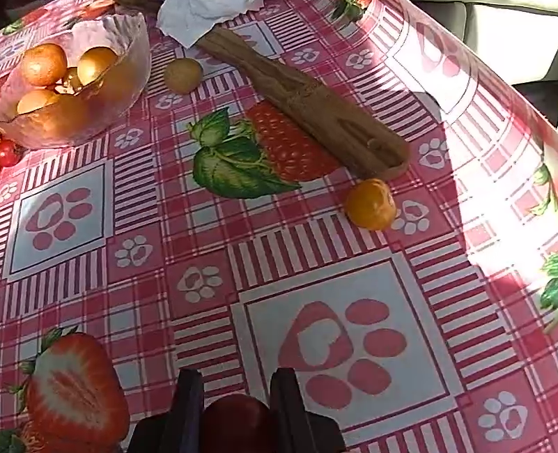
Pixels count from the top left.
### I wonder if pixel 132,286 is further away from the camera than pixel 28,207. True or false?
false

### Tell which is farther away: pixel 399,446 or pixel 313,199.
pixel 313,199

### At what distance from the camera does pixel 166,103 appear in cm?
27.6 cm

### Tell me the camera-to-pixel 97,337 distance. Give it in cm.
17.3 cm

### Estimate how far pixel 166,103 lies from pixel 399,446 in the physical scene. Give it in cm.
24.5 cm

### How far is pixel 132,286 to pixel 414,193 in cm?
13.7 cm

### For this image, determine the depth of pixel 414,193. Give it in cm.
19.2 cm

